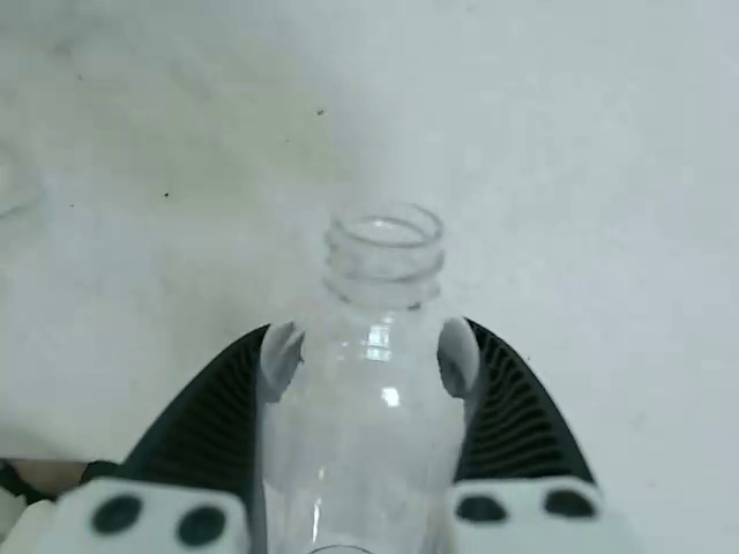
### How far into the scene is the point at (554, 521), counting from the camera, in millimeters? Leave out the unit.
73

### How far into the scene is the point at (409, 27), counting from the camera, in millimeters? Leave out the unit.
134

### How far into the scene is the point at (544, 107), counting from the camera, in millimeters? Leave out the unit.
141

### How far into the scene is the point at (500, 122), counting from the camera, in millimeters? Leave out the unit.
144

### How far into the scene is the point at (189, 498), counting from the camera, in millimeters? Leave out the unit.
75

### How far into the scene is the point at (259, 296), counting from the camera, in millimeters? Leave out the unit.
176

